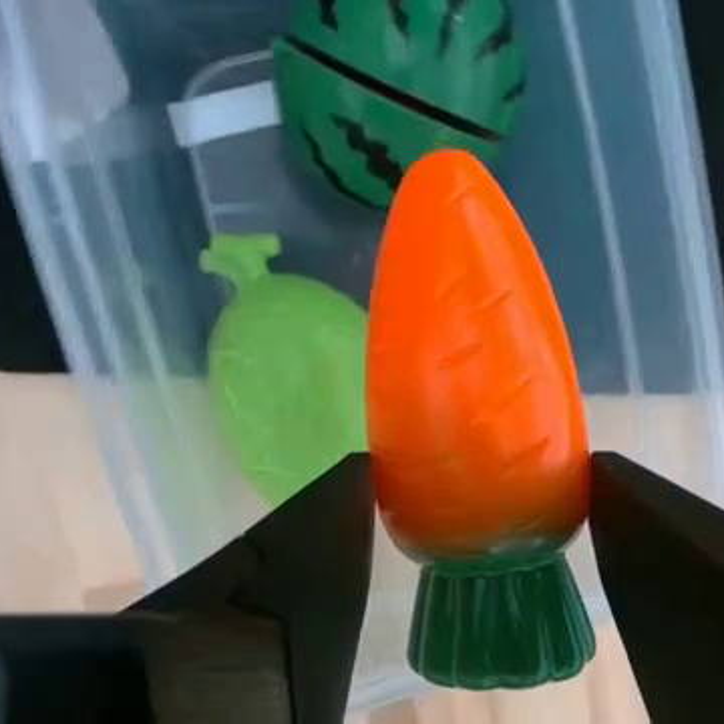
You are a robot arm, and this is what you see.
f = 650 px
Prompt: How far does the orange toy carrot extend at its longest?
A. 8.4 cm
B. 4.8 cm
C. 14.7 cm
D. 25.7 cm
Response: A.

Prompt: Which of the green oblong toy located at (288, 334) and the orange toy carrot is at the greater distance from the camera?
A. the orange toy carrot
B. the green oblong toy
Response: B.

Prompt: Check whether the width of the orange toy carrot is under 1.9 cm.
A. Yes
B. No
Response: B.

